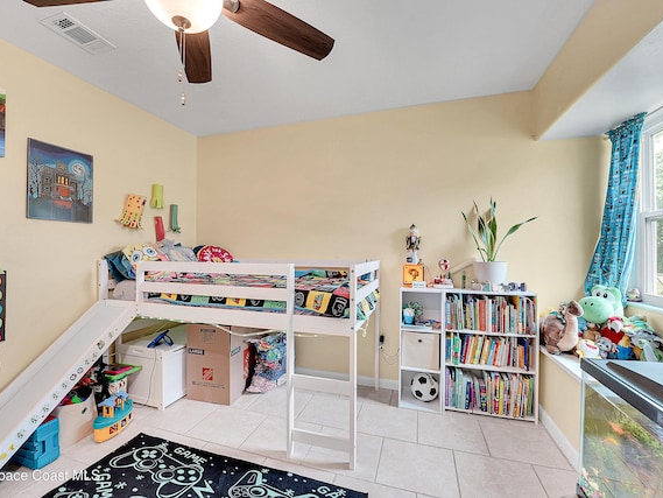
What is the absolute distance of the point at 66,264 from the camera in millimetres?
2115

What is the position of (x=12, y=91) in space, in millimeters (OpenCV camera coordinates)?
(-2020, -993, 1804)

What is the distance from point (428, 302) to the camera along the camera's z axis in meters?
2.71

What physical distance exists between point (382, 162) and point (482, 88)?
3.06 ft

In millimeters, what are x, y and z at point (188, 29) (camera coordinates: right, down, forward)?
(-535, -811, 1097)

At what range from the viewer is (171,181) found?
3017 millimetres

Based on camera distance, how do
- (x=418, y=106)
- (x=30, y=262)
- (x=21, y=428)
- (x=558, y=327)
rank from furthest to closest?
(x=418, y=106) > (x=558, y=327) > (x=30, y=262) > (x=21, y=428)

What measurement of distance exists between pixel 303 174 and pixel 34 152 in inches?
79.5

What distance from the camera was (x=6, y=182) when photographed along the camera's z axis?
1786 mm

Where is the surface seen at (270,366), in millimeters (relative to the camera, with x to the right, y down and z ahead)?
(-541, 1032, 2638)

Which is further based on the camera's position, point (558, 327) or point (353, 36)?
point (558, 327)

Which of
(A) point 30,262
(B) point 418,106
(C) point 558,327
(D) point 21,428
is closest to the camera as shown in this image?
(D) point 21,428

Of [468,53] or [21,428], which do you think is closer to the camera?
[21,428]

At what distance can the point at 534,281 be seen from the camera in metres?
2.52

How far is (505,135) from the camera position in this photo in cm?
256

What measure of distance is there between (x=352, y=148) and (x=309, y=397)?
226cm

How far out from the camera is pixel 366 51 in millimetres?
1976

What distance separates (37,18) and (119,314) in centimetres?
185

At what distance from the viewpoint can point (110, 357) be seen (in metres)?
2.38

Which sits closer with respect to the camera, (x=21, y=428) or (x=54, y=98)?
(x=21, y=428)

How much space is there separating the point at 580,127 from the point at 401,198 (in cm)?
131

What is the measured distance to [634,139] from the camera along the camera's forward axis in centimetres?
209

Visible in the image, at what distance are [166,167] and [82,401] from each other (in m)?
2.10
